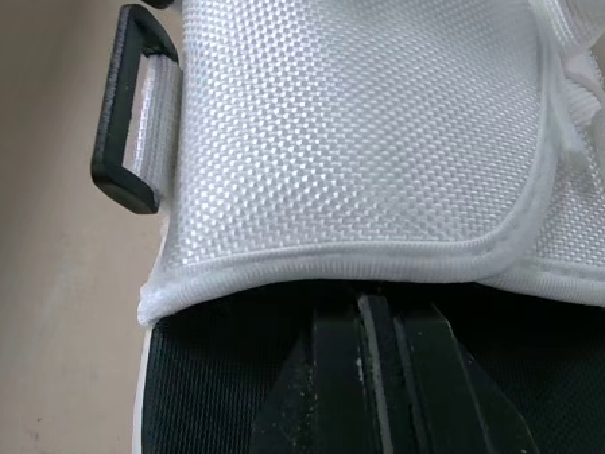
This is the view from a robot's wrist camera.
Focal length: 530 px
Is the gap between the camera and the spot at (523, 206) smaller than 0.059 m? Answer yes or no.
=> no
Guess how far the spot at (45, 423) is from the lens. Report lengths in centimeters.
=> Maybe 11 cm.
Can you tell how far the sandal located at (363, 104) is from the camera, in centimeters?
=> I'd say 9 cm.
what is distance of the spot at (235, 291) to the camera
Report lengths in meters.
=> Maybe 0.09 m.
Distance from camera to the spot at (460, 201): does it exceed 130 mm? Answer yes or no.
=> no
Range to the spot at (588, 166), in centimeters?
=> 12 cm or so.
